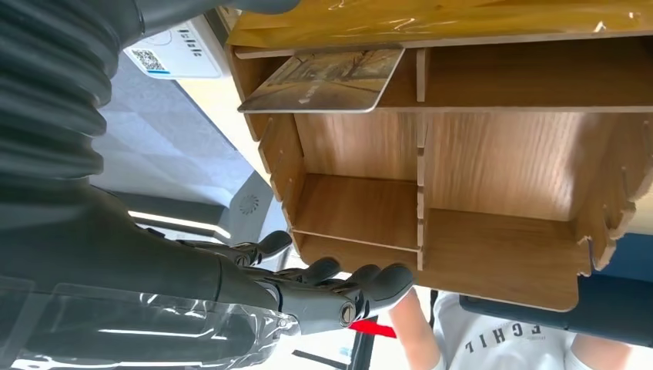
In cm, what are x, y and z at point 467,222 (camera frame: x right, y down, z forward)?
(10.0, 2.3, 23.3)

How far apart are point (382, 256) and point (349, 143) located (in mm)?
85

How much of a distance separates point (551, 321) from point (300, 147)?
0.289 m

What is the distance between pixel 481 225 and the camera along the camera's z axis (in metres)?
0.229

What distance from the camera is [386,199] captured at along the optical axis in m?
0.236

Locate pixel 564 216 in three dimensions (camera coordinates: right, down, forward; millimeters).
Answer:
(154, 17, 211)

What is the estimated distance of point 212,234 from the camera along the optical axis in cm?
343.0

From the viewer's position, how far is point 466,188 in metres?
0.225

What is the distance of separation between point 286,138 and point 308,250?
9.1cm

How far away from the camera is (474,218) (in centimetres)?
23.4

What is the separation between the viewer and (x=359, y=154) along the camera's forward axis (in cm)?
23.7

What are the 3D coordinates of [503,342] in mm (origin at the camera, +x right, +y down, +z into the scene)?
(390, 335, 718)

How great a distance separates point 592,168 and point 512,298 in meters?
0.086

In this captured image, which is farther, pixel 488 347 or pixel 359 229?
pixel 488 347

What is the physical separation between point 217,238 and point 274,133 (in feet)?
11.283

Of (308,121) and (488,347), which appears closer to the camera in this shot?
(308,121)

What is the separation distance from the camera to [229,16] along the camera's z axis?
0.757 ft

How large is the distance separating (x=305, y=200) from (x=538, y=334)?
0.698 meters

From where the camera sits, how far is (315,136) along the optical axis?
24.0cm

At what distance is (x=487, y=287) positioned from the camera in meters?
0.204
